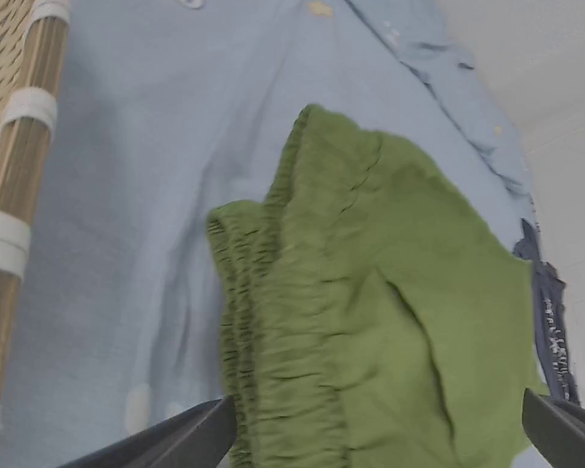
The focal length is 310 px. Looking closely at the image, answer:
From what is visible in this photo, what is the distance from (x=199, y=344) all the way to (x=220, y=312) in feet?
0.057

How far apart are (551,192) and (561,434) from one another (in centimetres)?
126.5

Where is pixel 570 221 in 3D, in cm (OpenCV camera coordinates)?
(96.4, -5.4, 81.7)

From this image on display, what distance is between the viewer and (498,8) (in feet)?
3.535

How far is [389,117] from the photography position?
1.079 feet

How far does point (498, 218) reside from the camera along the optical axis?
20.87 inches

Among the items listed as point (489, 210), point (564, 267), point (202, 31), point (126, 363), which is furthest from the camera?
point (564, 267)

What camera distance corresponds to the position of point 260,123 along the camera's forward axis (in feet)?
0.630

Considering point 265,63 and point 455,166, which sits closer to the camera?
point 265,63

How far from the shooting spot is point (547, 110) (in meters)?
1.092

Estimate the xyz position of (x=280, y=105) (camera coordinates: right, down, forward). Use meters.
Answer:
(-0.011, -0.087, 0.210)

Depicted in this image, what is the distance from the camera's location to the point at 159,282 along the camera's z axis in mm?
121

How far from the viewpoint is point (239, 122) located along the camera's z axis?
0.179 meters

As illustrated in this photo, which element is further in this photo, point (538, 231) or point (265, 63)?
point (538, 231)

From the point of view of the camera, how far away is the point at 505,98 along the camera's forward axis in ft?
4.440

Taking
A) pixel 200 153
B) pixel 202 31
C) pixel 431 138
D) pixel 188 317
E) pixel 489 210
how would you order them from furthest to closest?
1. pixel 489 210
2. pixel 431 138
3. pixel 202 31
4. pixel 200 153
5. pixel 188 317

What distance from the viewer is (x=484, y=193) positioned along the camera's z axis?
51.6 cm

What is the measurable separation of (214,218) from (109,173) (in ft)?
0.156

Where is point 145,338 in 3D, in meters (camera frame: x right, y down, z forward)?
(-0.054, 0.036, 0.109)

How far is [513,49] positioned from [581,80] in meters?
0.398

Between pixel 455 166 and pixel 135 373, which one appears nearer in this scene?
pixel 135 373

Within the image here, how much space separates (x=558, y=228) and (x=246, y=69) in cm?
116.6
